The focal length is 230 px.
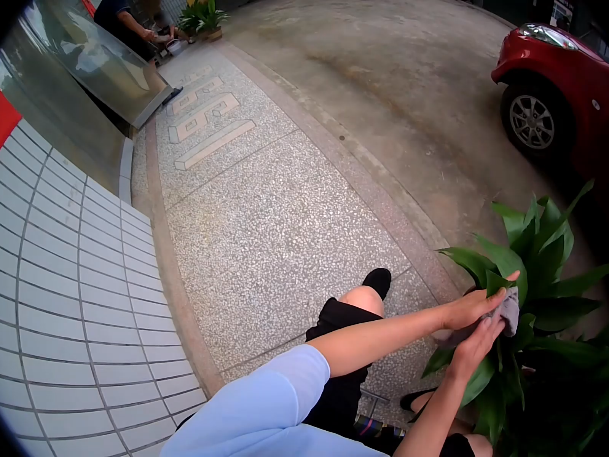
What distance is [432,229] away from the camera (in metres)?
0.85

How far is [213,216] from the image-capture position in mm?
1056

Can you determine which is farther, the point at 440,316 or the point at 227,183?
the point at 227,183

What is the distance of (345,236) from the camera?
90.7 centimetres

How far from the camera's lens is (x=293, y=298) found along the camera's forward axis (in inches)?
33.54

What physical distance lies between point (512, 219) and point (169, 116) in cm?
216.1

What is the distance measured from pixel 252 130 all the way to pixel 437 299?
126.5 centimetres

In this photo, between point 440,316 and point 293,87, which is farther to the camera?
point 293,87

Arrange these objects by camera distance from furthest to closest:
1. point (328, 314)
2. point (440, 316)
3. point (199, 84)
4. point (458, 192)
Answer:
point (199, 84), point (458, 192), point (328, 314), point (440, 316)

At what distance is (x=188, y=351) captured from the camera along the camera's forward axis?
2.682 feet

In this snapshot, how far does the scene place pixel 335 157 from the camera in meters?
1.06

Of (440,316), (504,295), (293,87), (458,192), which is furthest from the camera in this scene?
(293,87)

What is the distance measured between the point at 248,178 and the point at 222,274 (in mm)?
478

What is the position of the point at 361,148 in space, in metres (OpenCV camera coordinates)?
(0.272, -0.383, 1.057)

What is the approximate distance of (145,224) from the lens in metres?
1.02

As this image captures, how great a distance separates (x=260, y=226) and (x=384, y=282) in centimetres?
55.2

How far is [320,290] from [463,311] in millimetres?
623

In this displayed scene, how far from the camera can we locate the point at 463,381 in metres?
0.23

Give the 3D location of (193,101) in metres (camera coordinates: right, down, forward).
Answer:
(-0.873, -0.990, 1.476)

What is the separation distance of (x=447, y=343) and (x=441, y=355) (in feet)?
0.36

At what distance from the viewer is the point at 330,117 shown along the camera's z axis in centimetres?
118.0

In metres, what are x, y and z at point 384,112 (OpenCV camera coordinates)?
(0.456, -0.658, 1.155)

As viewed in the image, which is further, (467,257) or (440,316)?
(467,257)
